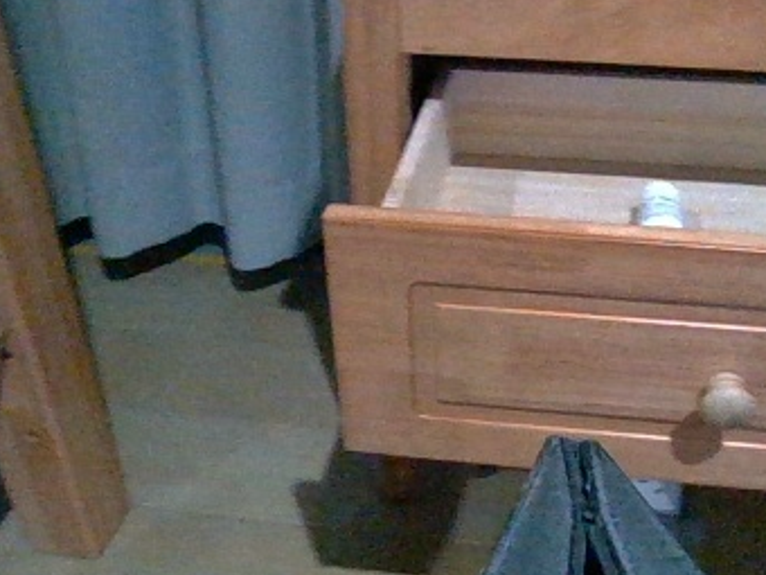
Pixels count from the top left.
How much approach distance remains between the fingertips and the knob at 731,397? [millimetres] 243
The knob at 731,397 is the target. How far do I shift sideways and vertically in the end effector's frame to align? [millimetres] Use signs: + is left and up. (-101, -174)
